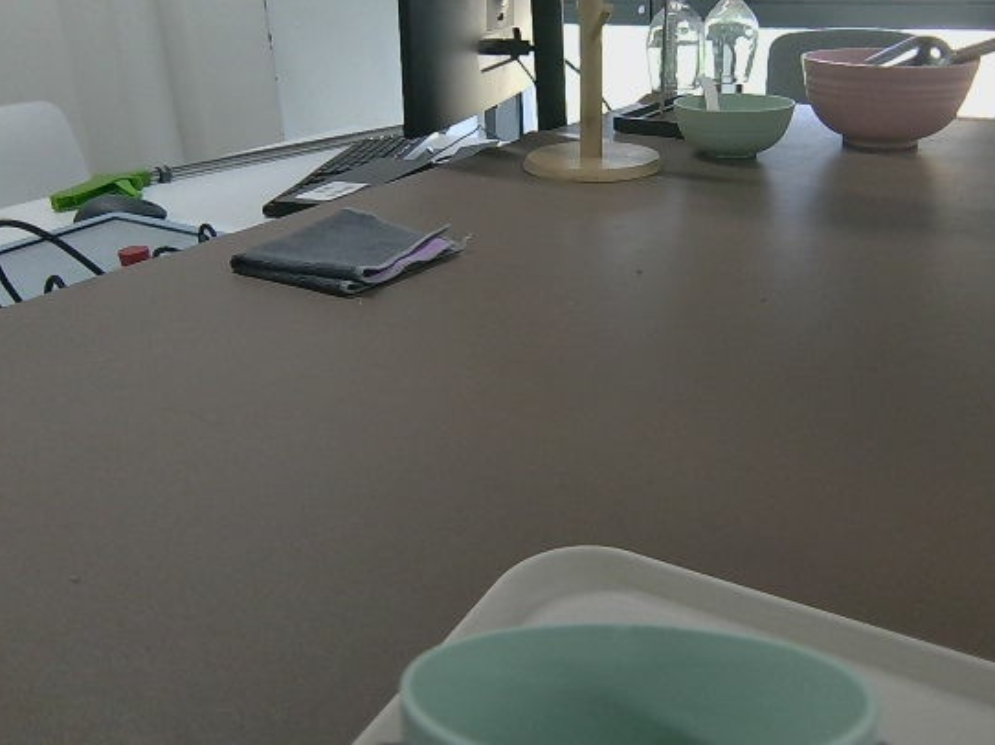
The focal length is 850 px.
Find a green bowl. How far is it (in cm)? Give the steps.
Position in the image: (558, 685)
Edges: (402, 685), (863, 685)
Span in pixels = 863 - 402 = 461 px
True span: about 13.2 cm
Distance from the camera = focal length * true span / span in pixels = 850 * 13.2 / 461 = 24.3 cm
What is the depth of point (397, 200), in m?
0.803
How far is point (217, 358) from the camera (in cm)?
48.7
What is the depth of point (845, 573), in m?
0.308
